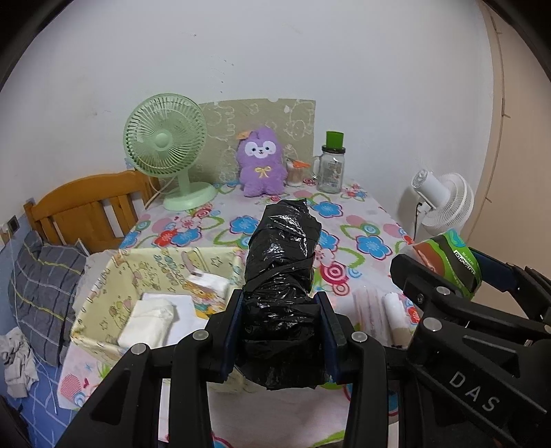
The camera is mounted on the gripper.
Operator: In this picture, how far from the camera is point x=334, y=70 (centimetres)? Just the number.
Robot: 51.0
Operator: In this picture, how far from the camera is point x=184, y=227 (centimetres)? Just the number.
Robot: 47.6
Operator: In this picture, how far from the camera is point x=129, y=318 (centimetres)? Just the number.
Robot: 23.8
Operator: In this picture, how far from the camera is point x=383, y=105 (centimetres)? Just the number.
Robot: 58.8
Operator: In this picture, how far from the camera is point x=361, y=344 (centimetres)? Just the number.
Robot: 6.7
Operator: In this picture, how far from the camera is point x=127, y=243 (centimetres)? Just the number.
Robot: 42.3
